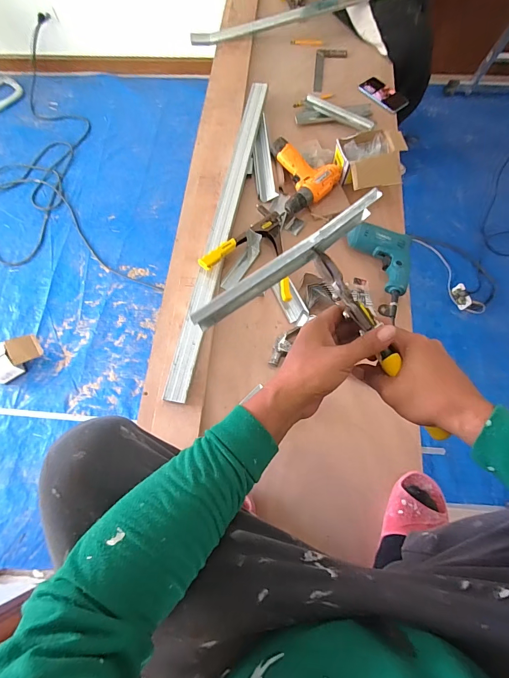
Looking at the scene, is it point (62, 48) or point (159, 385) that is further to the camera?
point (62, 48)

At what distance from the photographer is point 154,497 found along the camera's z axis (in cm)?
28.6

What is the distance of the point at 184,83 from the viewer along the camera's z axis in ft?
6.858

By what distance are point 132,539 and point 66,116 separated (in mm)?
2605

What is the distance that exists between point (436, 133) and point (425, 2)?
95.1 cm

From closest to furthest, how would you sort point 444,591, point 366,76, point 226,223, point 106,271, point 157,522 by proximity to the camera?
point 157,522 < point 444,591 < point 226,223 < point 366,76 < point 106,271

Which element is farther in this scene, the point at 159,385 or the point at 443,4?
the point at 443,4

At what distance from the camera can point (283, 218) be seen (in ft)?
2.946

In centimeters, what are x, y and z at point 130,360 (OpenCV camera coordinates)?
(-57.3, 9.8, 156.0)

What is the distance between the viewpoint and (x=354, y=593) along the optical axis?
12.38 inches

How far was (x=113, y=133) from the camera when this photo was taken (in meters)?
2.003

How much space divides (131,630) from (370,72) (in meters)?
1.464

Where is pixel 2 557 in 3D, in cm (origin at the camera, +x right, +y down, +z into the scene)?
(-97.5, 84.6, 131.0)

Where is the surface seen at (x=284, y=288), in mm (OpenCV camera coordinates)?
(72, -119, 798)

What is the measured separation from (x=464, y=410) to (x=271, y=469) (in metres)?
0.460

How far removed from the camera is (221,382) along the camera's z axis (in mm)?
760

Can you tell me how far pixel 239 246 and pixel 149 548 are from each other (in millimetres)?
727

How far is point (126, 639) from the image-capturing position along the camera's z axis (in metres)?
0.232

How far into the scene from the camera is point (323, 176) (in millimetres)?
891

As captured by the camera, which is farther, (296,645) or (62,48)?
(62,48)

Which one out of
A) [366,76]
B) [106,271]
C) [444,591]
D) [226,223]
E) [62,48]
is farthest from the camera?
[62,48]

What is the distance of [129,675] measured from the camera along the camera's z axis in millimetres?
225

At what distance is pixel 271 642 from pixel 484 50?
2.783 meters
